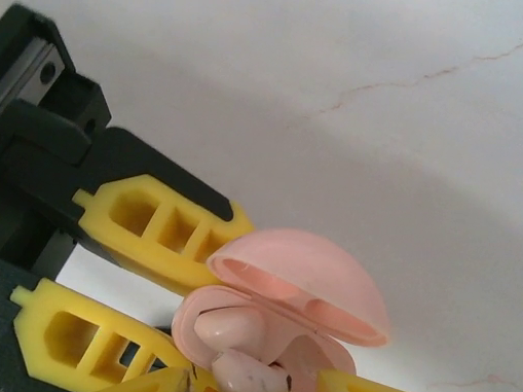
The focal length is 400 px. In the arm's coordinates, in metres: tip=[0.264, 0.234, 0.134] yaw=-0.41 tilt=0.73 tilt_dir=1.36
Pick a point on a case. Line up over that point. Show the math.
Case: pixel (306, 288)
Going straight down, the gripper lands at: (253, 387)
Gap right in the picture ~ 0.013 m
Gap up in the picture ~ 0.022 m
Picture right, in the arm's axes = (cos(yaw), sin(yaw)) = (cos(-0.41), sin(-0.41)) = (0.917, -0.399)
Picture up, in the arm's axes = (-sin(yaw), cos(yaw)) = (0.399, 0.917)
Move = gap right * picture right + gap up * picture up = 0.013 * (0.917, -0.399) + 0.022 * (0.399, 0.917) = (0.021, 0.015) m
Goal = tip + move = (0.264, 0.234) + (0.021, 0.015) = (0.285, 0.249) m
Length of the move = sqrt(0.021**2 + 0.015**2) = 0.026 m
Lined up before moving (within 0.02 m)? 0.026 >= 0.02, so no
